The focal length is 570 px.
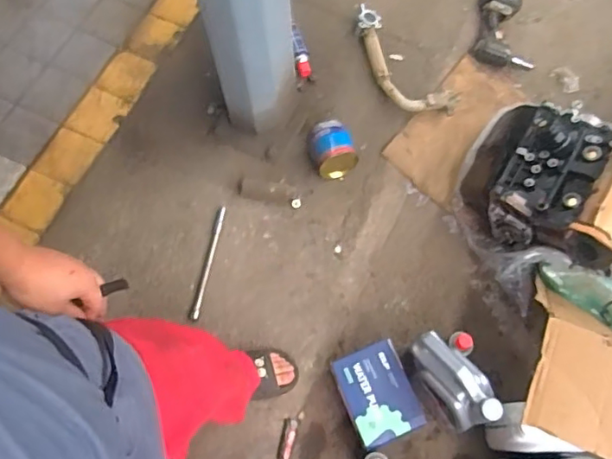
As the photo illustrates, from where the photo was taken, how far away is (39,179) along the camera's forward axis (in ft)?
5.54

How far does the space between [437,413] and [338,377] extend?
294 mm

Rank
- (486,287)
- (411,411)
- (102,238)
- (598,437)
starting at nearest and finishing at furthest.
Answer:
(598,437), (411,411), (486,287), (102,238)

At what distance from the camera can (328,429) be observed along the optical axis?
1429 millimetres

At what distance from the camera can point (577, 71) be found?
172.7 centimetres

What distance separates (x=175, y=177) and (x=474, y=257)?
0.86 metres

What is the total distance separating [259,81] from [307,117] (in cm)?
30.6

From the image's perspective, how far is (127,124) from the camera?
1.74 metres

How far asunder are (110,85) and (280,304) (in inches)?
34.35

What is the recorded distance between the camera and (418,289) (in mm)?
1535

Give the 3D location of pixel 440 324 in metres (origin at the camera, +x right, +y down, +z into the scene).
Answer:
(0.361, 0.255, 1.515)

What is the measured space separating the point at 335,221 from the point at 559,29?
994 mm

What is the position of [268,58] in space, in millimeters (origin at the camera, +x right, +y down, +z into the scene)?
(-89, -411, 1371)

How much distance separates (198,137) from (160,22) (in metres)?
0.43

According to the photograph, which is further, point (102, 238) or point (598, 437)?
point (102, 238)

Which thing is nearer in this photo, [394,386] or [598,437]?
[598,437]

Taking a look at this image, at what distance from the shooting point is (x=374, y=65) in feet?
5.47

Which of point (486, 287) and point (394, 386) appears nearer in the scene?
point (394, 386)

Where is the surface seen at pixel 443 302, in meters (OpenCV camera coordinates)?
(0.373, 0.200, 1.534)

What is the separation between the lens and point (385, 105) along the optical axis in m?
1.67

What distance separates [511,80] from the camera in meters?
1.73

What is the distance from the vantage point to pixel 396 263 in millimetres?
1544

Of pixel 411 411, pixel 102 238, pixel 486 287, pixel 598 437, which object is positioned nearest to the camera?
pixel 598 437
